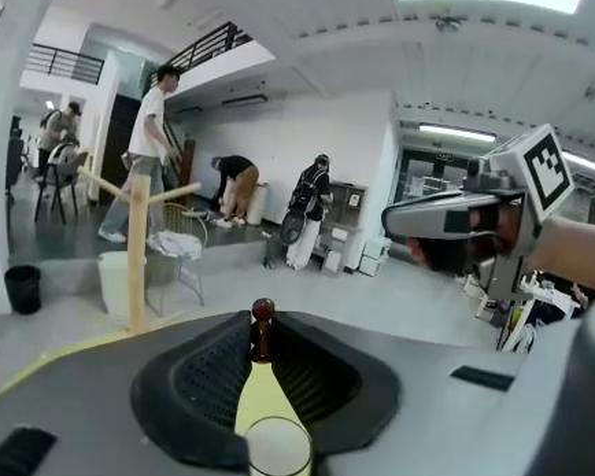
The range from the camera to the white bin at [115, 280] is 3.4 feet.
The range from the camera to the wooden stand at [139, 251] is 0.7 feet.
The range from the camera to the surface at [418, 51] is 5.3 feet.
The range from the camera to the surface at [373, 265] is 10.6 feet.
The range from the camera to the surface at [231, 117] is 12.9 feet.
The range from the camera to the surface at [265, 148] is 11.9 feet.
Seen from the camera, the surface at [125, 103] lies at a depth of 11.5 feet.
